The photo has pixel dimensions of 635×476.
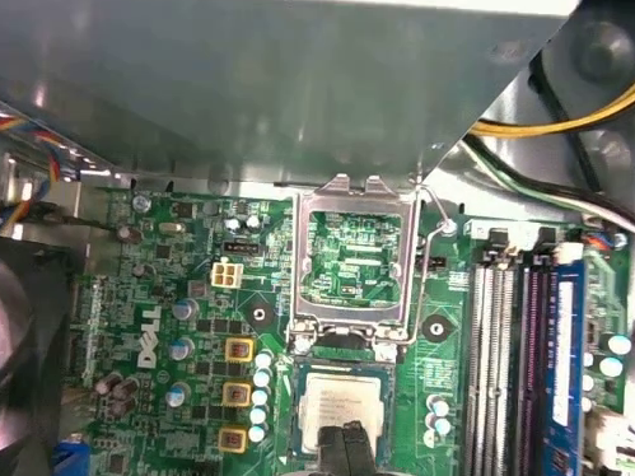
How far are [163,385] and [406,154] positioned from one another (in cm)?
13.9

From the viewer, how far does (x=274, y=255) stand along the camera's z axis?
0.711 feet

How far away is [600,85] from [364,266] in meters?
0.138

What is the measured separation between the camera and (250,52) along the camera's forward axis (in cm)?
10.0

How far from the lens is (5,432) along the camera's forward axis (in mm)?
150

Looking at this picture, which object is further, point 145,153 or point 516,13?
point 145,153

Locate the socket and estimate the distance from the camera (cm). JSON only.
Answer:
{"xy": [342, 399], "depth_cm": 20.3}

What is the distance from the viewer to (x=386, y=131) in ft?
0.466

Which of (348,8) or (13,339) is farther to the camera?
(13,339)

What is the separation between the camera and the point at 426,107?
4.76 inches

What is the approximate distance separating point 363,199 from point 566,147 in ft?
0.345

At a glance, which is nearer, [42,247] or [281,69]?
[281,69]

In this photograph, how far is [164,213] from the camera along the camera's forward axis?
0.721 feet

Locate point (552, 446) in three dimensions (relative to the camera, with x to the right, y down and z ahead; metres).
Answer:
(0.091, 0.080, 0.191)

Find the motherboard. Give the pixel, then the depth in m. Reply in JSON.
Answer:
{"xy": [163, 269], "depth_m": 0.217}

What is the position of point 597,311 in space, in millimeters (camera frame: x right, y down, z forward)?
(118, 31, 210)

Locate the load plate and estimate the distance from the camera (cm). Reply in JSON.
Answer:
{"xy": [355, 204], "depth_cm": 19.4}

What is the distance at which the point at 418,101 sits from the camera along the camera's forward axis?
118 millimetres

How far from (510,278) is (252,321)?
0.110 m

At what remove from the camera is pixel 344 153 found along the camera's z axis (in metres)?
0.168
